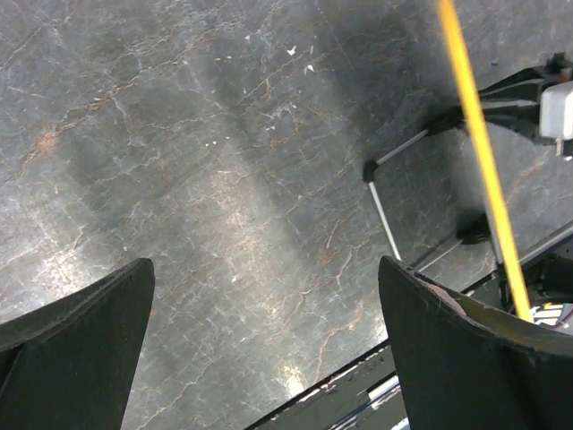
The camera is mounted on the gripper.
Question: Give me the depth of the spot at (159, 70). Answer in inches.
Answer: In camera coordinates, the spot at (159, 70) has a depth of 12.6 inches.

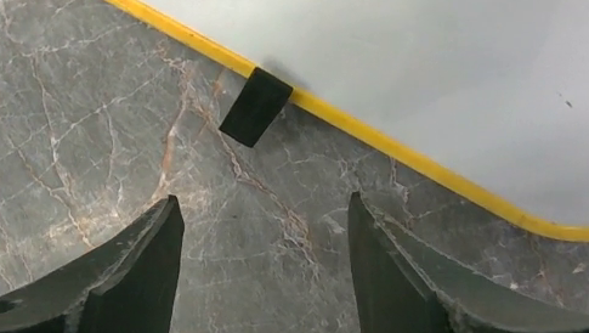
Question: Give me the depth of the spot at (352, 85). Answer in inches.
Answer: In camera coordinates, the spot at (352, 85) has a depth of 7.3 inches.

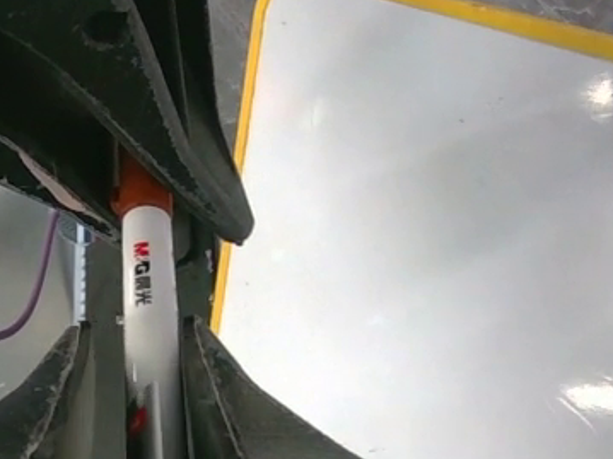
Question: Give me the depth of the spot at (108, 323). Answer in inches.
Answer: In camera coordinates, the spot at (108, 323) has a depth of 21.1 inches.

